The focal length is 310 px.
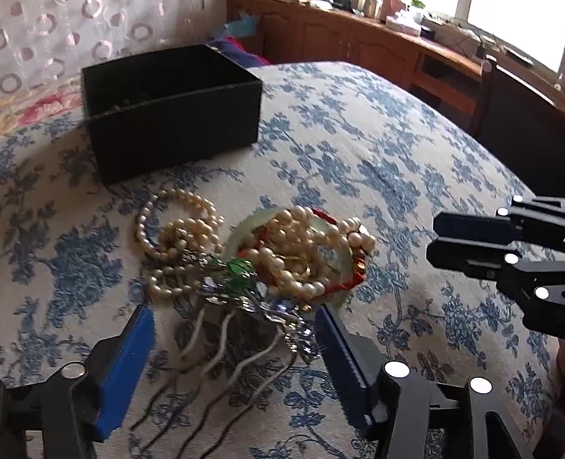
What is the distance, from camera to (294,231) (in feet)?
0.54

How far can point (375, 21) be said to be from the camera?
50.97 inches

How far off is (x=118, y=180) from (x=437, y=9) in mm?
1913

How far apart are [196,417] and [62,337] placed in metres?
0.08

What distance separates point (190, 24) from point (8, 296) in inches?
88.23

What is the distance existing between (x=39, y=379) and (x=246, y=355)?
10.6 cm

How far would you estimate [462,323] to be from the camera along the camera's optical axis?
164mm

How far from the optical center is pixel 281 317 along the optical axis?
0.13m

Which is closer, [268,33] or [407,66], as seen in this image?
[407,66]

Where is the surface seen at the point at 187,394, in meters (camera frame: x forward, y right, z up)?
(0.119, -0.040, -0.074)

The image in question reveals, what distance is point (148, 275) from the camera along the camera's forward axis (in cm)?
15.6

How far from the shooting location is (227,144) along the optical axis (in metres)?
0.23

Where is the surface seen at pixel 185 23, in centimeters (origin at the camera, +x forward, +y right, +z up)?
(171.8, -61.2, 144.1)

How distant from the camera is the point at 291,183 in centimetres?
22.3

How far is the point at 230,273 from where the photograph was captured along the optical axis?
0.14m

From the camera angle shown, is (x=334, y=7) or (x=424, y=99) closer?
(x=424, y=99)

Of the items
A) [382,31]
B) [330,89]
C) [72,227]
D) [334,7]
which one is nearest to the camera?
[72,227]

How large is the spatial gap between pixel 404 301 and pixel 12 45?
7.166ft

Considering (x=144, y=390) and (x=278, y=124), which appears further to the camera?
(x=278, y=124)

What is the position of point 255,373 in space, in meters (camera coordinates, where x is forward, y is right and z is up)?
(0.131, -0.011, -0.066)

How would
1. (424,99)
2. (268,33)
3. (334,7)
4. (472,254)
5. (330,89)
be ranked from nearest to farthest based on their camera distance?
1. (472,254)
2. (330,89)
3. (424,99)
4. (334,7)
5. (268,33)

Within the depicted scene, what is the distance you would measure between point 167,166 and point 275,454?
0.20 meters

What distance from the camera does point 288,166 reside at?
236 mm
